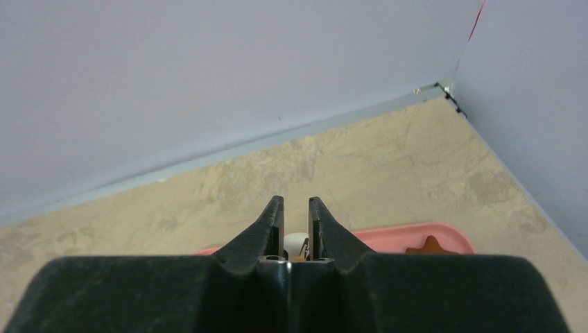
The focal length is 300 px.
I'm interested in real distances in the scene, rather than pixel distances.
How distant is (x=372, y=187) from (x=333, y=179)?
0.158 ft

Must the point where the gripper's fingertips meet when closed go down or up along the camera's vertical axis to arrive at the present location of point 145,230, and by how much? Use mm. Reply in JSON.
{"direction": "down", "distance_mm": 56}

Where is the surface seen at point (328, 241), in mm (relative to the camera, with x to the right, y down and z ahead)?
(8, 21, 89)

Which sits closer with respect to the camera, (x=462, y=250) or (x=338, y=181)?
(x=462, y=250)

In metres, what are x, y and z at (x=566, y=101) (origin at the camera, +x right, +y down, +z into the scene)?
(0.277, -0.072, 0.308)

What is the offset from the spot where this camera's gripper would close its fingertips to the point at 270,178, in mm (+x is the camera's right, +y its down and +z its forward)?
(-35, -6, 231)

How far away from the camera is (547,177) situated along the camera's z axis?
0.346 metres

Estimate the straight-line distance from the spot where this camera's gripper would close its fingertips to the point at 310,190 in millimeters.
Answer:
217

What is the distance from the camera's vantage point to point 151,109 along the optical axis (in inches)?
14.10

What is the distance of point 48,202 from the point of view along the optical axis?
1.332 feet

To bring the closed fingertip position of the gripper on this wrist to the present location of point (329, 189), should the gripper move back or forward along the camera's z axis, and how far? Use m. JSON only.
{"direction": "forward", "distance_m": 0.214}

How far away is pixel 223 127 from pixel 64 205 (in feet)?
0.760

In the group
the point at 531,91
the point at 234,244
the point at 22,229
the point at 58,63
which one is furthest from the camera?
the point at 22,229

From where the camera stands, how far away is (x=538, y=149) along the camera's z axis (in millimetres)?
352

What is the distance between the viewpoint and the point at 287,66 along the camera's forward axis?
0.365 m

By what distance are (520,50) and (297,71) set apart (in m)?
0.260

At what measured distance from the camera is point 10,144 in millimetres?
341

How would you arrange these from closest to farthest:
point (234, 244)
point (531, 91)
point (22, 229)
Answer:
point (234, 244), point (531, 91), point (22, 229)

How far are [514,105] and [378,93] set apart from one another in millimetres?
171

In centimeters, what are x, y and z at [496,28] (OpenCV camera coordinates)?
(24.2, -17.5, 36.5)

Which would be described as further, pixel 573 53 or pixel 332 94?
pixel 332 94

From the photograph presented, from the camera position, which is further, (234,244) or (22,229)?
(22,229)

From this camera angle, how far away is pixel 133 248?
34.7 centimetres

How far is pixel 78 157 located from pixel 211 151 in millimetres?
165

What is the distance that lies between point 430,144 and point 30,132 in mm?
475

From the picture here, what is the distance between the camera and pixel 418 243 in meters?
0.313

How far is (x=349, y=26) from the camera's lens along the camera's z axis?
0.347 metres
